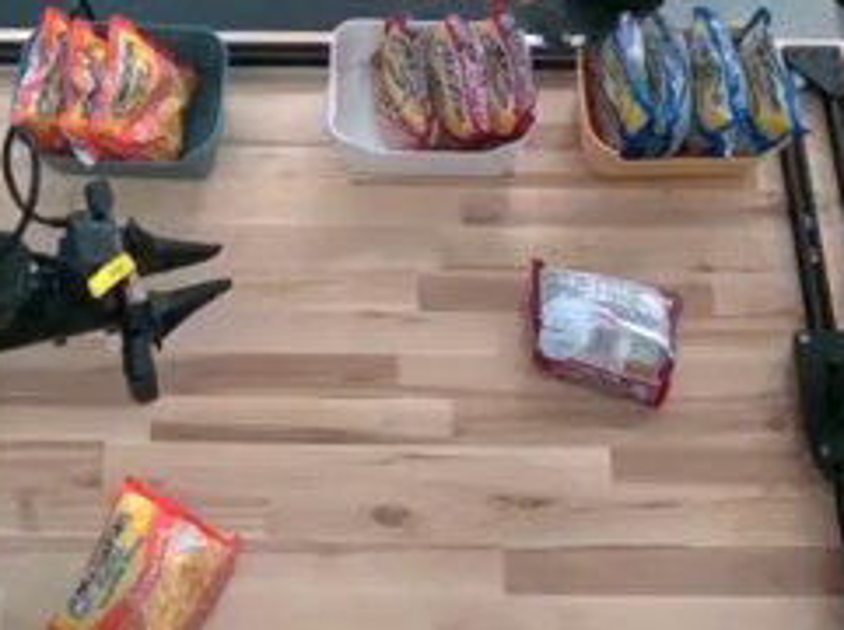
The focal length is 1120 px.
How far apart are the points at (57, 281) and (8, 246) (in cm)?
7.9
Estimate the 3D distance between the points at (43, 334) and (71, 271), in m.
0.061
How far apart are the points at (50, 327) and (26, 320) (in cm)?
1.9
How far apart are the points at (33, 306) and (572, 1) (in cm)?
47.7
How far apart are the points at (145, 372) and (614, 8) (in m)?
0.463
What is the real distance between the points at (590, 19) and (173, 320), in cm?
40.6
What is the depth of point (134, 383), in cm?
83.2
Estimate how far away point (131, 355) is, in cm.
83.7
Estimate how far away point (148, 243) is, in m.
0.893
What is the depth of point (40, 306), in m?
0.851
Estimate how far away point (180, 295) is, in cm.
88.4
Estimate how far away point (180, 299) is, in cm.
88.2
